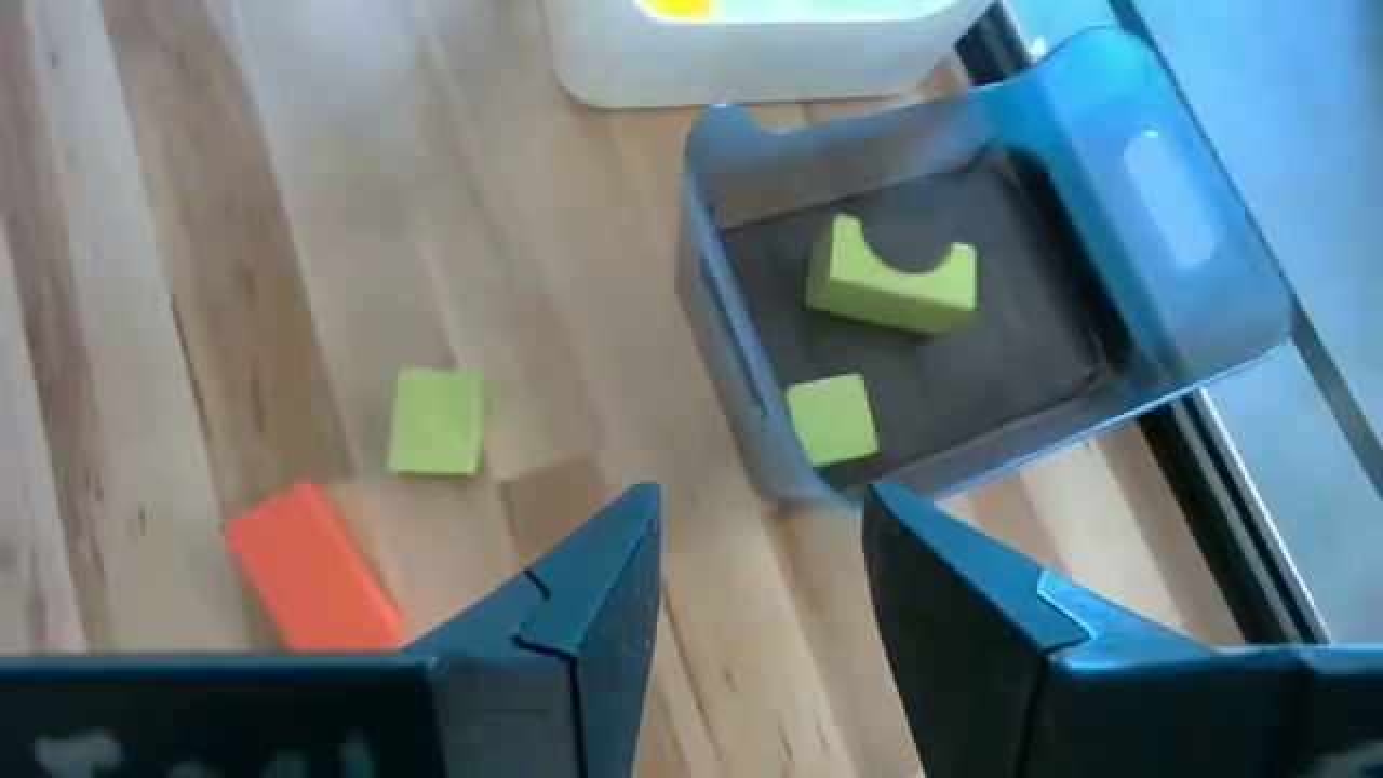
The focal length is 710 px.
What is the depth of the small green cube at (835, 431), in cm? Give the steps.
Real span ~ 3.1 cm
Edge pixels: (822, 378), (843, 462)
Apparent span = sqrt((843 - 822)**2 + (462 - 378)**2) = 87 px
Depth = focal length * real span / apparent span = 710 * 3.1 / 87 = 25.3 cm
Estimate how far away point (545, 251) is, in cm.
28.0
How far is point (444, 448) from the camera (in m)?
0.241
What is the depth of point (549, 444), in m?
0.262
